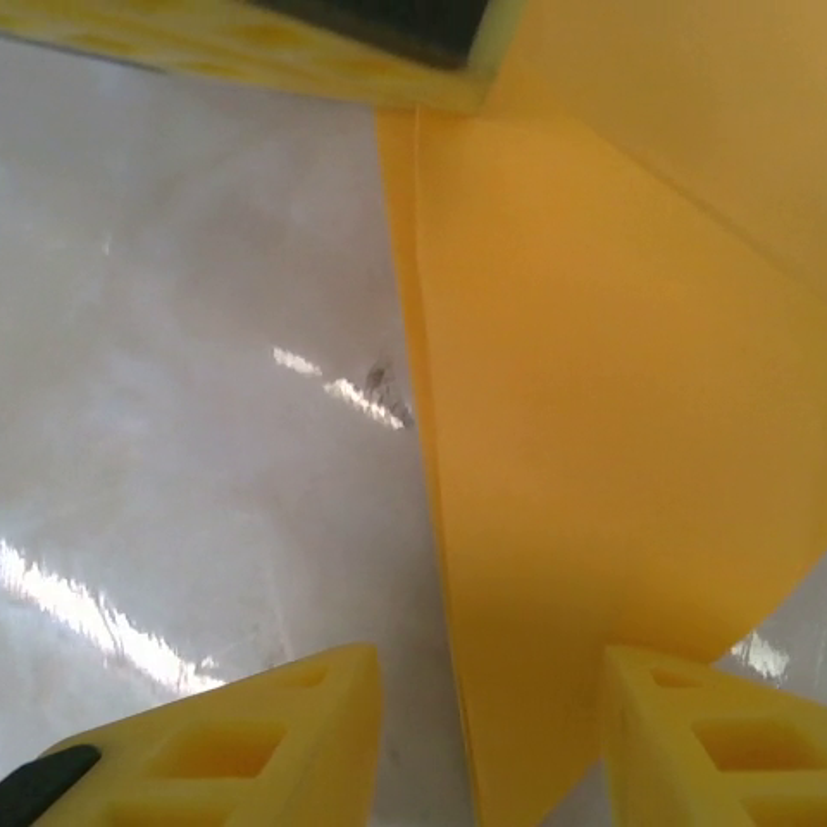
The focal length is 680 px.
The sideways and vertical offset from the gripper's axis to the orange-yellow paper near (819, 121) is 5.7 centimeters to the right and 6.8 centimeters up.
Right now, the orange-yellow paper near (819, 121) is 10.7 centimeters from the gripper tips.
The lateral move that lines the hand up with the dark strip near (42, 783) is 3.9 centimeters to the left.
